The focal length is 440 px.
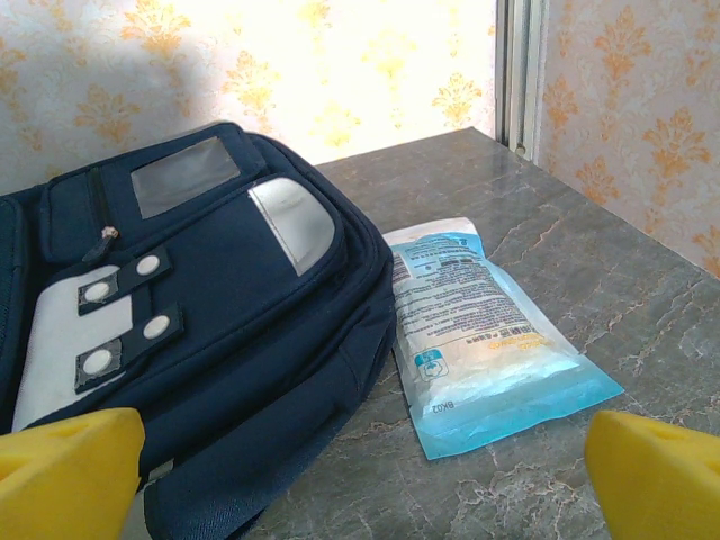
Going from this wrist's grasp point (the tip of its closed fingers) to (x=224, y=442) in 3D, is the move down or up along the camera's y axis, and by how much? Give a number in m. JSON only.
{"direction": "down", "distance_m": 0.037}

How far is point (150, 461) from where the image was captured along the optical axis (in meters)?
0.18

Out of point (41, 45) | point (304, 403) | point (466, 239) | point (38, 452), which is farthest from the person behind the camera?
point (41, 45)

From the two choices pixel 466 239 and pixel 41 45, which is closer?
pixel 466 239

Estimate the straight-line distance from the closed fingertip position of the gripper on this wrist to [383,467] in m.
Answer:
0.12

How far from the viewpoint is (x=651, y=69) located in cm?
33.6

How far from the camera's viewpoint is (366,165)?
0.47 m

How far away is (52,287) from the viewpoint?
10.68 inches

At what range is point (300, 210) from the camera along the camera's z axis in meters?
0.26

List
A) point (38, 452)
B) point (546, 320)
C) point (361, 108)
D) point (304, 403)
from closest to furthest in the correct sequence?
point (38, 452)
point (304, 403)
point (546, 320)
point (361, 108)

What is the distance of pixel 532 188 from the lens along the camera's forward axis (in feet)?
1.26

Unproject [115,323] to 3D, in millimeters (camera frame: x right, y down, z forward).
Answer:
(-137, 31, 240)

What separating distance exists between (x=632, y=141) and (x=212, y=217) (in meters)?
0.35

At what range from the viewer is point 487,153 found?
0.46 meters

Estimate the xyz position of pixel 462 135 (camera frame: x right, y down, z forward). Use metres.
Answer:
(0.113, -0.150, 0.505)

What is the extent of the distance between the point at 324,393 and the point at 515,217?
23.0 cm

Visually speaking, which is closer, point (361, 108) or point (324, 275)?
point (324, 275)

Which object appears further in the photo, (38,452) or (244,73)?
(244,73)

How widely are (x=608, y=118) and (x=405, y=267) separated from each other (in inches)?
10.28

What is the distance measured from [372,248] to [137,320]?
133 millimetres

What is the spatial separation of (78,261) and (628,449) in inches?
12.48

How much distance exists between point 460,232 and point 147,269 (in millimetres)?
207

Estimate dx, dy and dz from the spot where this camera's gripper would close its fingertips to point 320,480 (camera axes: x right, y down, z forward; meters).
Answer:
(-0.020, 0.061, 0.103)

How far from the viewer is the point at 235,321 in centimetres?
21.1

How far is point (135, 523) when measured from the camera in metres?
0.18

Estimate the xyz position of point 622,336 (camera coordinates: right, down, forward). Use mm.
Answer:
(140, 38, 237)

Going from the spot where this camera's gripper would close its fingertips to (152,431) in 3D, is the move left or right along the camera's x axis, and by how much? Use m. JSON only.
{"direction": "left", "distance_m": 0.090}
